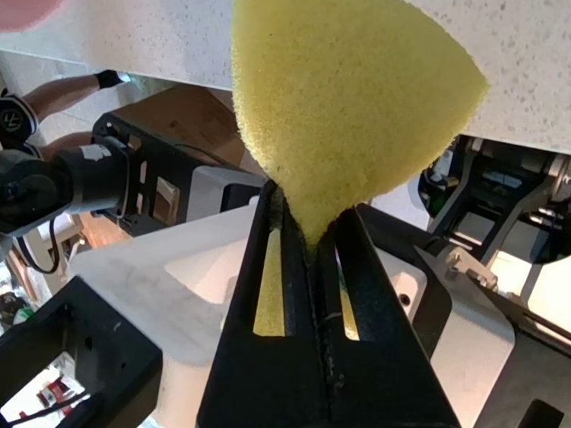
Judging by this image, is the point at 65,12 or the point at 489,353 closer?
the point at 489,353

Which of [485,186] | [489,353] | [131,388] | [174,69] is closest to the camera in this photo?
[131,388]

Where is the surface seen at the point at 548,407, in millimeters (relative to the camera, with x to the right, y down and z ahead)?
(200, 148, 382)

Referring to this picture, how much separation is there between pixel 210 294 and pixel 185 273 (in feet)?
0.112

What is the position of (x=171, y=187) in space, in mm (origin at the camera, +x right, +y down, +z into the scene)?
(-140, -33, 594)

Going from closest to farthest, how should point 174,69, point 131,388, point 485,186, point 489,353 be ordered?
1. point 131,388
2. point 489,353
3. point 174,69
4. point 485,186

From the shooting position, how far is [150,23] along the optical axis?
47.0 cm

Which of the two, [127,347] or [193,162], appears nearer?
[127,347]

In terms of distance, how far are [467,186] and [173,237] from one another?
0.794 metres

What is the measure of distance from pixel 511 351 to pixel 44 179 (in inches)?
19.78

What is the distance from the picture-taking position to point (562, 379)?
36.4cm

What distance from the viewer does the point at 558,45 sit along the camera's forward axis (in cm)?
25.9

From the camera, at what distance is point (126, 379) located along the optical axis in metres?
0.258

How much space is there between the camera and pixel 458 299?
16.12 inches

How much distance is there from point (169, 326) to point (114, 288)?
48 millimetres

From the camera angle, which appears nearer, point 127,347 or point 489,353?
point 127,347

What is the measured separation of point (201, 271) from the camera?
36.8 cm

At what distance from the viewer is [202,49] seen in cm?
43.8

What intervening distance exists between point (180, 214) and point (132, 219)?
10.9 centimetres

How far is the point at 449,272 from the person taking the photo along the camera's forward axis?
437 millimetres

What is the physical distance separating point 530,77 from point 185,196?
0.402 meters

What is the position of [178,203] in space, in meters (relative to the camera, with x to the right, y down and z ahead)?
(-0.131, -0.013, 0.592)

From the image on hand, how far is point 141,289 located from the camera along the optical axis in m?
0.307
